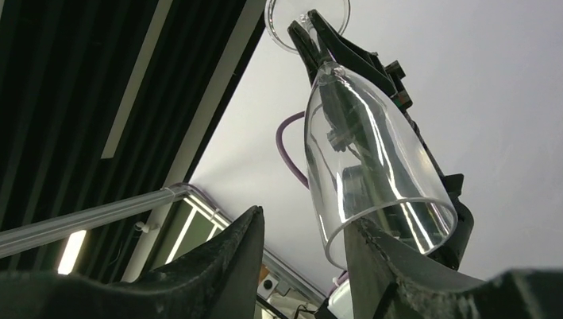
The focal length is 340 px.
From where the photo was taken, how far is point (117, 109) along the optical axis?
6.784 feet

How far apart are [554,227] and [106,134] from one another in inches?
86.03

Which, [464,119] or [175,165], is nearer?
[464,119]

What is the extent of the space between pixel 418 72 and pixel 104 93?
1894mm

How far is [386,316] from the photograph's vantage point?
0.230 feet

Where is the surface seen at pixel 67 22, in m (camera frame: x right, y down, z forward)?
(-0.969, -0.618, 1.632)

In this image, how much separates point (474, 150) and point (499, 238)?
185mm

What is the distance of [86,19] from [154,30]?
41.8cm

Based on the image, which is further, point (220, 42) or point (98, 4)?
point (220, 42)

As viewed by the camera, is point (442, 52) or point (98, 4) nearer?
point (442, 52)

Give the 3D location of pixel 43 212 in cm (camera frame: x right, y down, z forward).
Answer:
(-144.3, 32.5, 216.3)

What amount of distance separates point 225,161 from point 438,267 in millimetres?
866

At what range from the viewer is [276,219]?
878mm

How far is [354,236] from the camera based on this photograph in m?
0.113

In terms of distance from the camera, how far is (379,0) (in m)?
0.702

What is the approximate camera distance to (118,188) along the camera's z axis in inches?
100.47

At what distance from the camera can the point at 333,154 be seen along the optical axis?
0.162m

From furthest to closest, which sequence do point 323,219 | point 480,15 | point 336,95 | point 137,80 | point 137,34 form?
1. point 137,80
2. point 137,34
3. point 480,15
4. point 336,95
5. point 323,219

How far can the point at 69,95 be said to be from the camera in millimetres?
1769

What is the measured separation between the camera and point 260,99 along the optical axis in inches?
33.52

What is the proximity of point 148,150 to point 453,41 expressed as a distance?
2350 millimetres

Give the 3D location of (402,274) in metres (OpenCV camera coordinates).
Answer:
(0.026, 0.024, 0.071)

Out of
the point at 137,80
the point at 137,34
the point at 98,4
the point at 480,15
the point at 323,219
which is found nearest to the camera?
the point at 323,219
